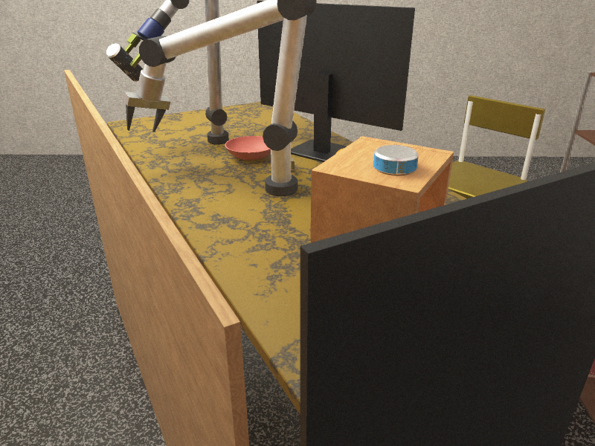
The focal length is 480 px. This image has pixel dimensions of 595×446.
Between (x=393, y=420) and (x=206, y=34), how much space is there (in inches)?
40.93

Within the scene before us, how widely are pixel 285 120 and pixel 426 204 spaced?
1.506 feet

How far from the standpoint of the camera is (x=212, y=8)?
5.300 feet

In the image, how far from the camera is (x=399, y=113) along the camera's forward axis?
1.503 m

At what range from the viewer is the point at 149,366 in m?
1.591

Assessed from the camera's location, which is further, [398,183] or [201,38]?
[201,38]

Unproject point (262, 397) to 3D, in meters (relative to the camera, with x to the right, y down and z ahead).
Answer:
(-0.139, 0.688, 1.909)

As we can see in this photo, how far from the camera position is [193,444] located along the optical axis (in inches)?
41.36

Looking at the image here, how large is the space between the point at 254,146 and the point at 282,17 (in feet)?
2.002

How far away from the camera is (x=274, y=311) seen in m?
0.943

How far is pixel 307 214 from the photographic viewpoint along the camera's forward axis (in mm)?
1307

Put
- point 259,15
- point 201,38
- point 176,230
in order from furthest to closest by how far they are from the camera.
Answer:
1. point 201,38
2. point 259,15
3. point 176,230

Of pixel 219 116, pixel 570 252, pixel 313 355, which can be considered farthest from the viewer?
pixel 219 116

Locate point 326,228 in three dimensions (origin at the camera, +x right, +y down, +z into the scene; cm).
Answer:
(5.8, 1.1, 98.8)

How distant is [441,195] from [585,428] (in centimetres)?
130.7

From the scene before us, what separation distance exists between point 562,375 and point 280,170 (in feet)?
2.868

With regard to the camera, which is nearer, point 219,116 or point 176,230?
point 176,230

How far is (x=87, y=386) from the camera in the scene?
196.2 cm

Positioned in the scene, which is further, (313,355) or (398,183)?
(398,183)

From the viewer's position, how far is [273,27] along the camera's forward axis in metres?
1.654

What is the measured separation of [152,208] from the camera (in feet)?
2.731

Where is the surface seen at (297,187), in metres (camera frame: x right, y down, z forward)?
(-0.001, -0.104, 1.429)

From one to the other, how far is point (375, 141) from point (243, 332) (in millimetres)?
1405
